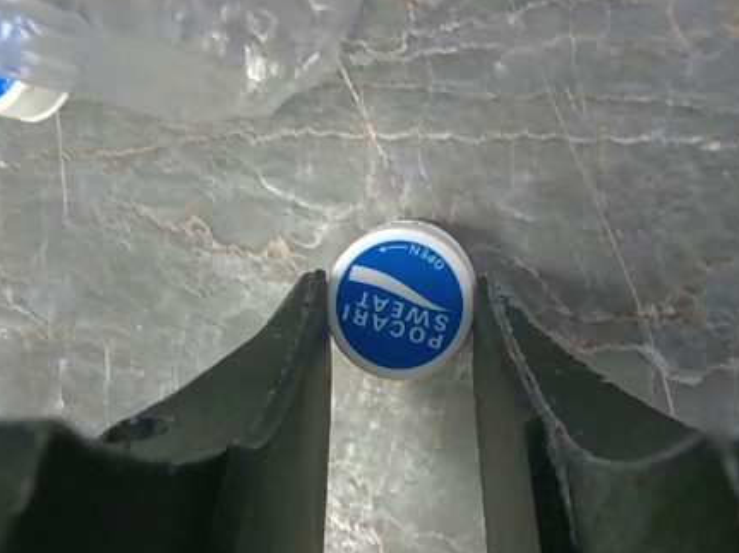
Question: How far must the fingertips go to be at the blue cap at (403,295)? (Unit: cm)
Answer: The blue cap at (403,295) is 1.7 centimetres away.

